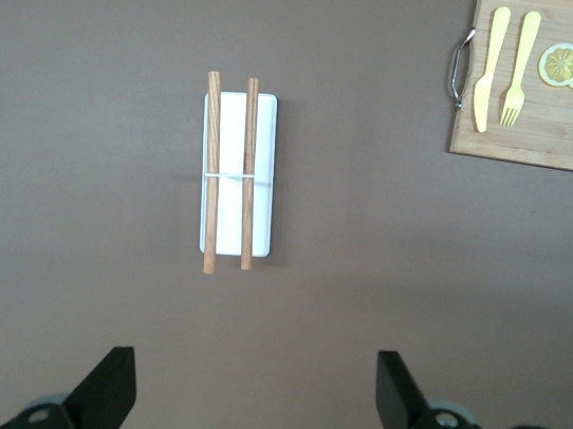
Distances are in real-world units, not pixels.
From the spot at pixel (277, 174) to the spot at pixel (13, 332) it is 0.488 metres.
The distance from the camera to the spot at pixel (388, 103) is 0.606 metres.
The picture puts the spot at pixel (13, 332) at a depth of 0.639 metres.
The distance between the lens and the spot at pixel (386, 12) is 0.594 metres.
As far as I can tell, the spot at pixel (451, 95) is 0.604 metres from the camera.
